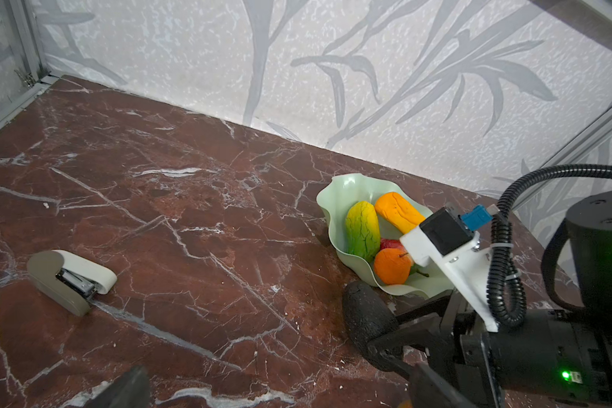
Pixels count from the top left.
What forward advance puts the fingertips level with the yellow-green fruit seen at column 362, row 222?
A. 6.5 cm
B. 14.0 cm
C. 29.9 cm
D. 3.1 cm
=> C
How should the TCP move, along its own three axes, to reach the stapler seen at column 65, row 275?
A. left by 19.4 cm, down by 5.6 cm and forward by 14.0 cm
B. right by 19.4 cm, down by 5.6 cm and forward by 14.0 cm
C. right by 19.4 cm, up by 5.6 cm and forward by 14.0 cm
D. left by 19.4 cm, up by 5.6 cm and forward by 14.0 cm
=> A
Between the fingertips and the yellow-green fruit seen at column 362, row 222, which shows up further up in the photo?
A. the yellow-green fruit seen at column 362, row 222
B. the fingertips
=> A
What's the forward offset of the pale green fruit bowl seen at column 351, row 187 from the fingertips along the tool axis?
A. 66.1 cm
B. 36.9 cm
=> B
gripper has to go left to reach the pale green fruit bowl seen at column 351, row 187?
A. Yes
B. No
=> B
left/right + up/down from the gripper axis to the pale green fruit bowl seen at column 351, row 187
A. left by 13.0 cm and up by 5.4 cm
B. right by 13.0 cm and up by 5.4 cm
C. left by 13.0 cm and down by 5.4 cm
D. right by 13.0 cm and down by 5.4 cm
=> D
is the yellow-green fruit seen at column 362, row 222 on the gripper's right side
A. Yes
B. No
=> A
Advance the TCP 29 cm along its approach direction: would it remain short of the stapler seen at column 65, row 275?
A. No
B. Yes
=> A
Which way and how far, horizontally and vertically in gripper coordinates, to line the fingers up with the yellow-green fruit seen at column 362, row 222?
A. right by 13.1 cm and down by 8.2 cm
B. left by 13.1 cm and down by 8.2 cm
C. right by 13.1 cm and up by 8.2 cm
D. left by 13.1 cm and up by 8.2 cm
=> A
